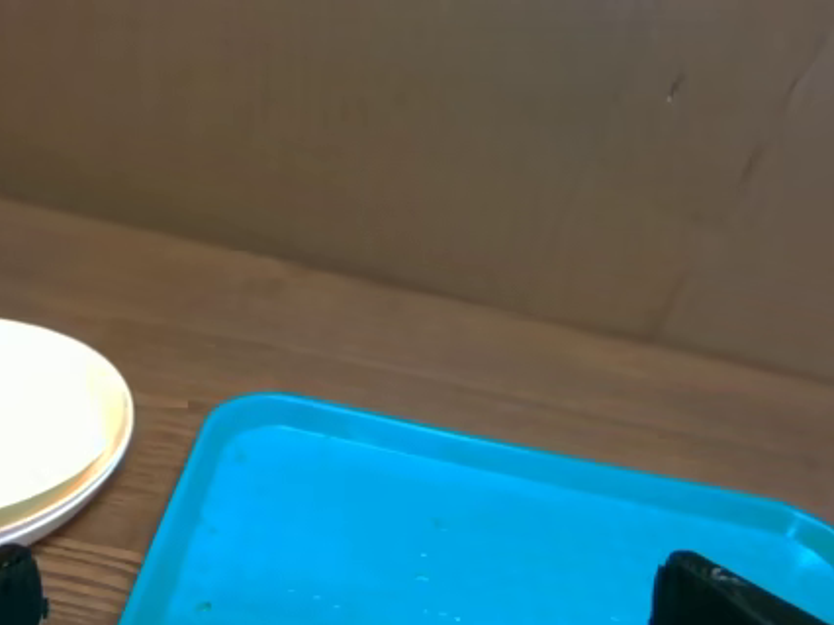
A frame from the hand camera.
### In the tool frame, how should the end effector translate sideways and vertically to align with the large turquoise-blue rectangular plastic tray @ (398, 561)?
2.6 centimeters to the right, 16.1 centimeters down.

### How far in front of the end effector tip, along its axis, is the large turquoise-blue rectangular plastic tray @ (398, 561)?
17.0 centimeters.

